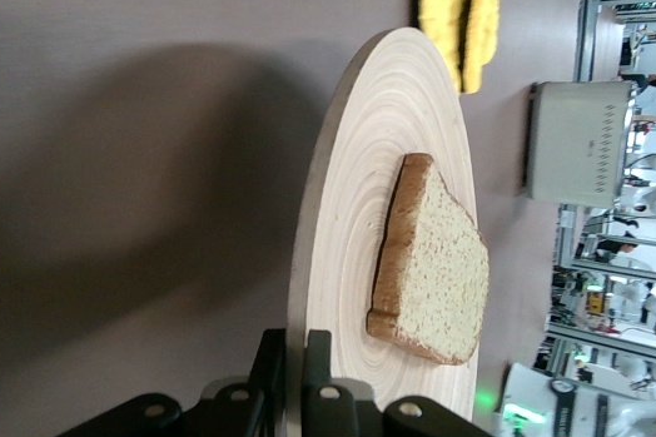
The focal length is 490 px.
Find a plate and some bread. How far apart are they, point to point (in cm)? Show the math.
Plate: at (384, 138), depth ≈ 24.7 cm
Bread: at (435, 277), depth ≈ 28.6 cm
Difference across the image ≈ 8.5 cm
Depth difference = 28.6 − 24.7 = 3.9 cm
Total distance = √(difference across the image² + depth difference²) = √(8.5² + 3.9²) = 9.4 cm
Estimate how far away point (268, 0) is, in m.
0.280
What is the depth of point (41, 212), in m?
0.183
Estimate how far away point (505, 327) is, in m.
1.009
